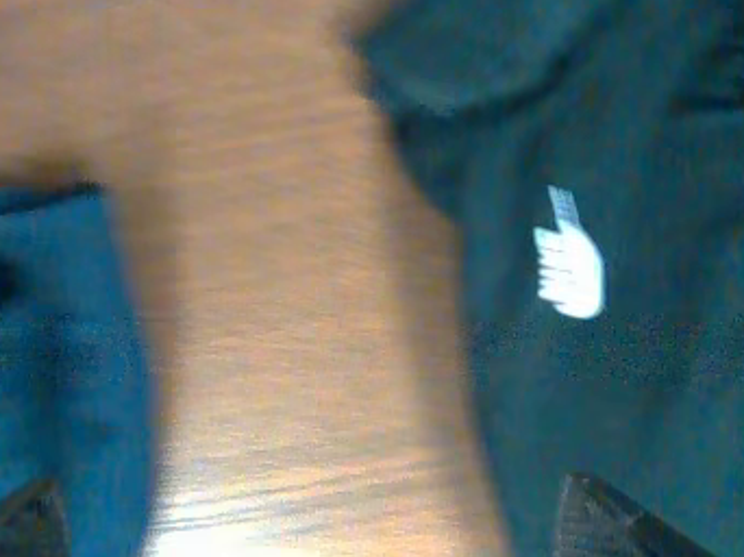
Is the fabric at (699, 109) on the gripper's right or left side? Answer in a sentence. I'm going with right.
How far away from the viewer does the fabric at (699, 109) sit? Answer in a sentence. The camera is 0.278 m from the fabric at (699, 109).
